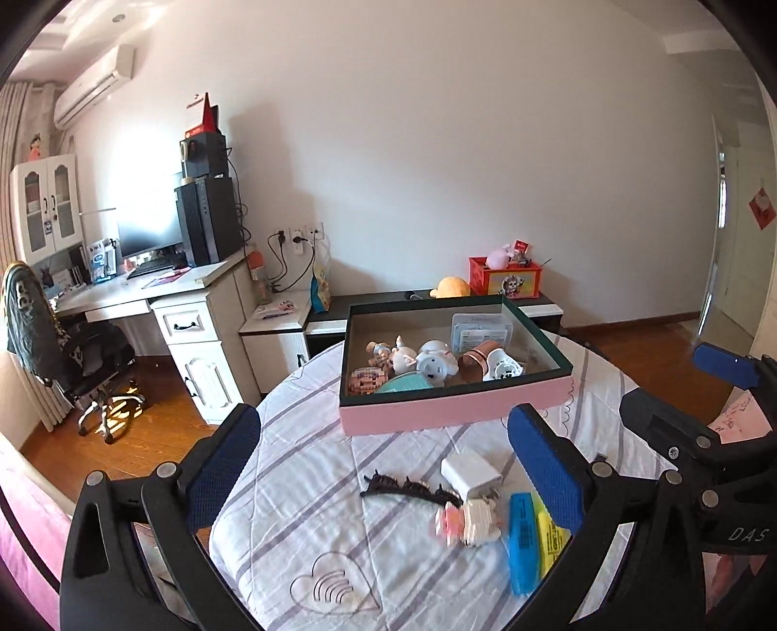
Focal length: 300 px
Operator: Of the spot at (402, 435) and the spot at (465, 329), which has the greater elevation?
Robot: It's the spot at (465, 329).
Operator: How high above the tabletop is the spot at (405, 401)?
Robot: Its height is 41 mm.
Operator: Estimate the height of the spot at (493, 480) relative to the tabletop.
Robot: Its height is 21 mm.
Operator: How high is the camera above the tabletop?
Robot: It's 262 mm up.
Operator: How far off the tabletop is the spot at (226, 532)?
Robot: It's 0 mm up.
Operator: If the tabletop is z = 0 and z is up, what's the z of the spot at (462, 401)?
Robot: Its height is 33 mm.
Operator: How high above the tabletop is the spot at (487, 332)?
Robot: Its height is 47 mm.
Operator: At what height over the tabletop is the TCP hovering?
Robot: The drop is 172 mm.
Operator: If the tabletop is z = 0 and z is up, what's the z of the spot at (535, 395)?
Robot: It's 24 mm up.
